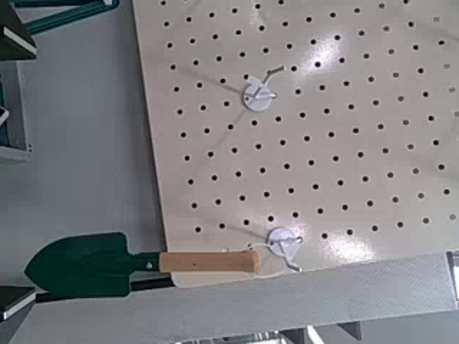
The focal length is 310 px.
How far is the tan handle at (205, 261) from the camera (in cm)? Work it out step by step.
True size ≈ 9.0 cm
Edge pixels: (159, 261), (258, 261)
Apparent size = 258 - 159 = 99 px
Distance = focal length * true size / apparent size = 310 * 9.0 / 99 = 28.2 cm
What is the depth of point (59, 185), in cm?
41.8
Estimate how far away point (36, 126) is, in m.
0.43
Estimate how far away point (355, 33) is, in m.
0.37
